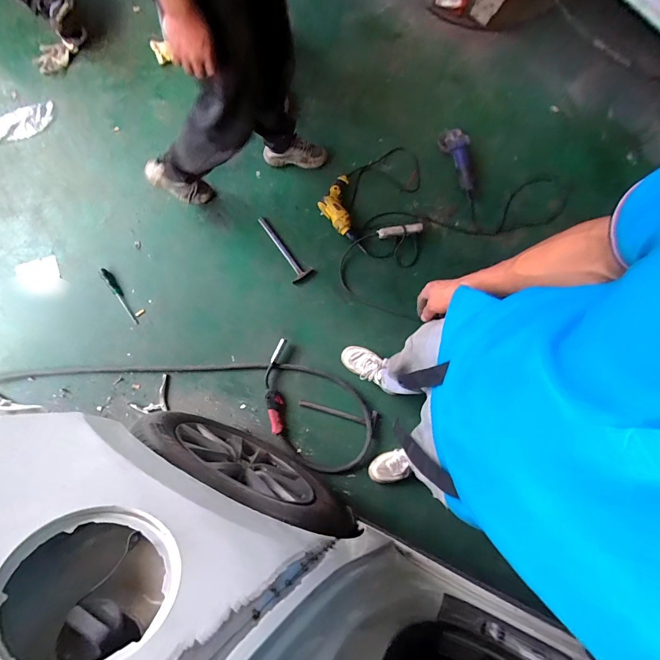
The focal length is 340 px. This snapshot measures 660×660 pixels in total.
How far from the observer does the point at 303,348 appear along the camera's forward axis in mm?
1356

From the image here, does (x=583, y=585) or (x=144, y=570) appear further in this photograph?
(x=144, y=570)

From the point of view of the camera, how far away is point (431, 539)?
4.220 ft

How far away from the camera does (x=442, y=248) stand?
4.870 ft

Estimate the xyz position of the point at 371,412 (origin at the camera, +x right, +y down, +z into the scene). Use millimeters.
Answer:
(158, 323, 1329)

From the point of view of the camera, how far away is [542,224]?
60.14 inches

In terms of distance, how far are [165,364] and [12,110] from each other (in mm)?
1533

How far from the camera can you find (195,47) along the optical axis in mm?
704

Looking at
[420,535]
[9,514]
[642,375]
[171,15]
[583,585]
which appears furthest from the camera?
[420,535]

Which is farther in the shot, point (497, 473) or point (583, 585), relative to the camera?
point (497, 473)

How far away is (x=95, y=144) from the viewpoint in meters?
1.65

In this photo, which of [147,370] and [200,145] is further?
[147,370]

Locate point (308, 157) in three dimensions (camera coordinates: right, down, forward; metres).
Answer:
(-0.094, -0.728, 1.474)

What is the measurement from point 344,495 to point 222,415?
553mm

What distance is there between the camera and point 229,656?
367 mm

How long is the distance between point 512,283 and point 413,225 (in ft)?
3.16

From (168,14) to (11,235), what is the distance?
1.30 meters

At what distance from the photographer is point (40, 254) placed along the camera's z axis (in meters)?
1.38

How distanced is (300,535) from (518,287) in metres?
0.54

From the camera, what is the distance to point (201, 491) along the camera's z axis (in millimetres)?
555

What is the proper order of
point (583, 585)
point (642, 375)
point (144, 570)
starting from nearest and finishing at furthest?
point (642, 375) < point (583, 585) < point (144, 570)

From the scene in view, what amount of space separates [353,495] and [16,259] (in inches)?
66.02

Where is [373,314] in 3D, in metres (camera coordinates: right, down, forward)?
(0.175, -0.059, 1.417)
